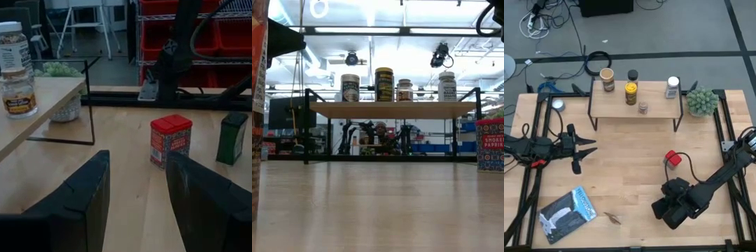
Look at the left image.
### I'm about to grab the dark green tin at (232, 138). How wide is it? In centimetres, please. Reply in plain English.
To fit around the dark green tin at (232, 138), the fingers should spread 4.2 centimetres.

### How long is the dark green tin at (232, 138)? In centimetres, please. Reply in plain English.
In real life, the dark green tin at (232, 138) is about 9.5 centimetres long.

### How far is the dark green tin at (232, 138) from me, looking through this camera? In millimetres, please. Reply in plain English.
Relative to the camera, the dark green tin at (232, 138) sits at a depth of 428 millimetres.

